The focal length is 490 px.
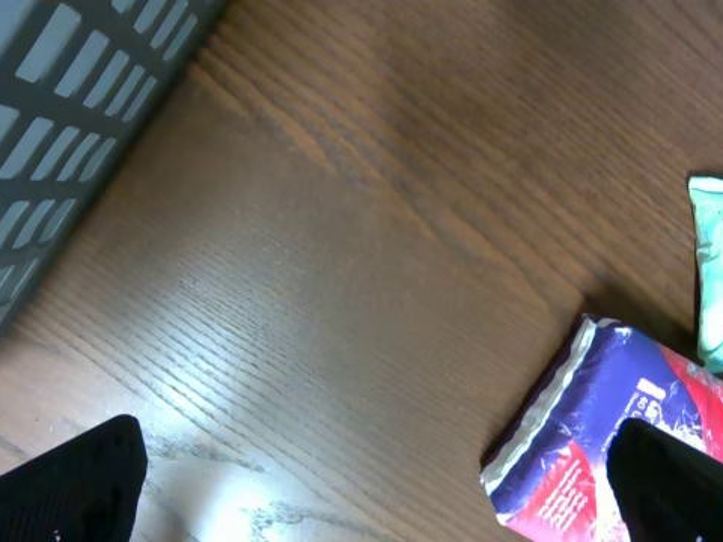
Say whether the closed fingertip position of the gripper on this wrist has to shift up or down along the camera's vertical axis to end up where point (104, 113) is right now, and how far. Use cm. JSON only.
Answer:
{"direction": "up", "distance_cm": 10.3}

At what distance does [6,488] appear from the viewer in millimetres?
66

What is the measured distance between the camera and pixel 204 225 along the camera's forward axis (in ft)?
0.97

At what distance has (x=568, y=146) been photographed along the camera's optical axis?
0.30 metres

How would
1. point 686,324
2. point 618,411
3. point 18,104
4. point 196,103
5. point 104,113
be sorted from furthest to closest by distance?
point 686,324, point 196,103, point 618,411, point 104,113, point 18,104

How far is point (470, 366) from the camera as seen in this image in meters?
0.32

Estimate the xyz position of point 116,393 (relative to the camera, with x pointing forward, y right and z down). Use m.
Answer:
(0.303, -0.151, 0.076)

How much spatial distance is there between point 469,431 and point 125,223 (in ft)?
0.82

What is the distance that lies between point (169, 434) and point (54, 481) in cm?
25.7

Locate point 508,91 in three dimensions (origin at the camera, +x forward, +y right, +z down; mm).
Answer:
(300, 91, -111)

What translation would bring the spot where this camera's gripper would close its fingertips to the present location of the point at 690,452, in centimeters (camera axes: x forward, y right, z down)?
(-2.1, 5.0, -0.6)

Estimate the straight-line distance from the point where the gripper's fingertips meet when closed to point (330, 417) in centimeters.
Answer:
22.6

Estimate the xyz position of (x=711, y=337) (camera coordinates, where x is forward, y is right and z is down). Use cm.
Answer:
(29.9, 22.0, 4.2)

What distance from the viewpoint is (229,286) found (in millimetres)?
301

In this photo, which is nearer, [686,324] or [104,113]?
[104,113]

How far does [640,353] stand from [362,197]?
0.18m

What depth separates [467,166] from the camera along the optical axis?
0.30 m

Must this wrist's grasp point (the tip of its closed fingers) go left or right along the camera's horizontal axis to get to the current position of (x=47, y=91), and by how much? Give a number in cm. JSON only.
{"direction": "left", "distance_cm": 10.7}

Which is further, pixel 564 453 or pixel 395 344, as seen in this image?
pixel 395 344

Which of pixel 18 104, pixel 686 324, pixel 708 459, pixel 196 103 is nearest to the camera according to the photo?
pixel 708 459

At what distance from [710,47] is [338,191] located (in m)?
0.26

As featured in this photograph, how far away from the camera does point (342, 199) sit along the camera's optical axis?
300 mm

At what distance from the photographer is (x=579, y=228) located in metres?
0.31

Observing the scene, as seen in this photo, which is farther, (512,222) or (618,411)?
(512,222)

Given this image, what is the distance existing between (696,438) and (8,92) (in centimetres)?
34.8

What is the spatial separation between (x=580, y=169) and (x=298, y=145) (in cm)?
17.8

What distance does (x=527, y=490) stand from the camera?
27.2 cm
